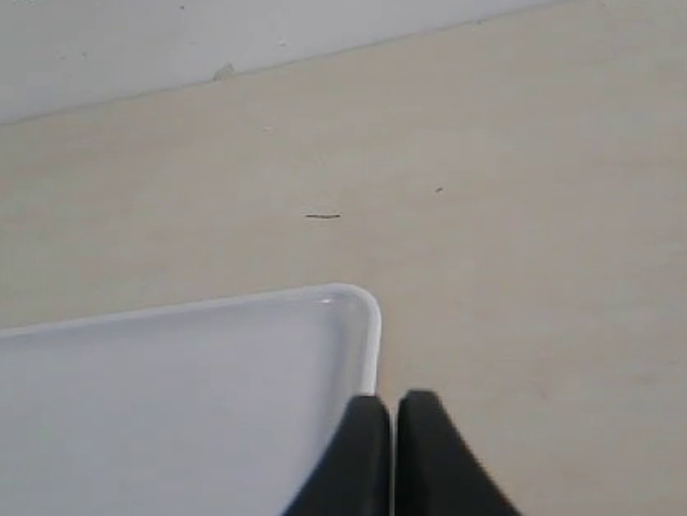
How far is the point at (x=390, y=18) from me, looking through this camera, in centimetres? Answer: Roughly 65.6 cm.
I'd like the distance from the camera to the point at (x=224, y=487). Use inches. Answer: The camera is 13.6 in from the point at (x=224, y=487).
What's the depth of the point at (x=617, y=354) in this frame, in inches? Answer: It's 13.5 in away.
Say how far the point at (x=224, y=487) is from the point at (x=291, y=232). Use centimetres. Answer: About 17.8 cm.
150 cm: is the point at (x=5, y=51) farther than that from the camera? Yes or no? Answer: no
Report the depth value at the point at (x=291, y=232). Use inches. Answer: The camera is 19.0 in from the point at (x=291, y=232).
